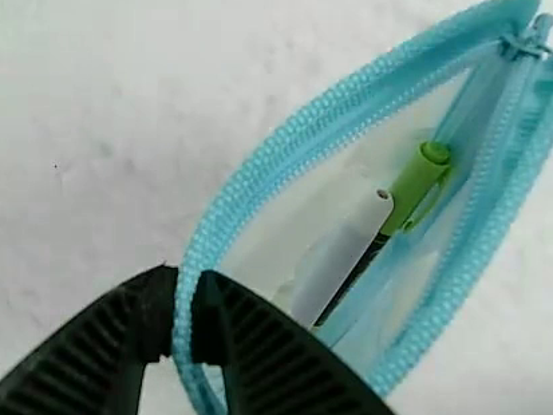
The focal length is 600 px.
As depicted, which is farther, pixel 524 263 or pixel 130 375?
pixel 524 263

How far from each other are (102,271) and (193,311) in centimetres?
19.0

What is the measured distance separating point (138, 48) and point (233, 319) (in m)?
0.240

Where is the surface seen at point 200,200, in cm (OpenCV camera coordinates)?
(-3.9, -0.4, 31.0)

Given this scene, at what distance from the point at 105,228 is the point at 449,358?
18.3 cm

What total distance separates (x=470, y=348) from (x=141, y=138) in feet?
0.641

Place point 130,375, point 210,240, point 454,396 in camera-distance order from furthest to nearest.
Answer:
point 454,396 > point 210,240 > point 130,375

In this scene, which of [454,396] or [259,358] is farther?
[454,396]

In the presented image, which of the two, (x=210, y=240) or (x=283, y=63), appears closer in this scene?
(x=210, y=240)

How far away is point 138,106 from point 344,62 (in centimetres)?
11.1

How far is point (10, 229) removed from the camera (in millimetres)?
306

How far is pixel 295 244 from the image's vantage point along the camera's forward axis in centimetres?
30.9

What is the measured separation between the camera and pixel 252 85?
31.9cm

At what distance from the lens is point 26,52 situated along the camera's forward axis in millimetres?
318

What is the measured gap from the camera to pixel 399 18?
32.5 centimetres

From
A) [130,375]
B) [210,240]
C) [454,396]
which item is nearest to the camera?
[130,375]

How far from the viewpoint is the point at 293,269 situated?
1.001ft

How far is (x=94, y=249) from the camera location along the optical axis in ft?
1.003

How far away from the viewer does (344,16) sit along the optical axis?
32.5cm

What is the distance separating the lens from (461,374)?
30.3cm

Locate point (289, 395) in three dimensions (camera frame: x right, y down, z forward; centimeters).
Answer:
(0.2, 2.9, 9.5)

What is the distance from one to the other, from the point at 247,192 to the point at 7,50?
24.4 cm

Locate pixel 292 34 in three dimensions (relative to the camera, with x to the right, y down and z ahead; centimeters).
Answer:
(0.8, -9.2, 32.3)
